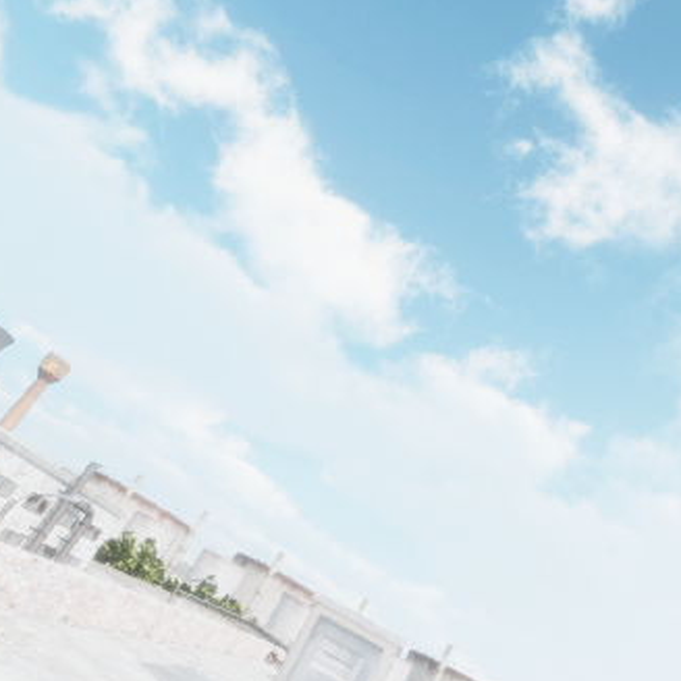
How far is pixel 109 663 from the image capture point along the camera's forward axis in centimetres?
1036

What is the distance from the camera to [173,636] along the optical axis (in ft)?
57.5

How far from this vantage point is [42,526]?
1823 inches

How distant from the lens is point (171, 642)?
17.6 metres

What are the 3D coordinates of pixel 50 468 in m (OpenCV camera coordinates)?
(-18.14, 8.51, 43.96)

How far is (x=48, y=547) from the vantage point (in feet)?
164

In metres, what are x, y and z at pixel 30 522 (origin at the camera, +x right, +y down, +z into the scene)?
(-19.90, 12.21, 44.86)

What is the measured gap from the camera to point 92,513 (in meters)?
48.9

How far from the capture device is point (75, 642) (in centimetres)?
1056

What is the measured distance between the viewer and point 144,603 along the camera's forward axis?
48.6 ft

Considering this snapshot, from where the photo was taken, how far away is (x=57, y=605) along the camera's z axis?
451 inches
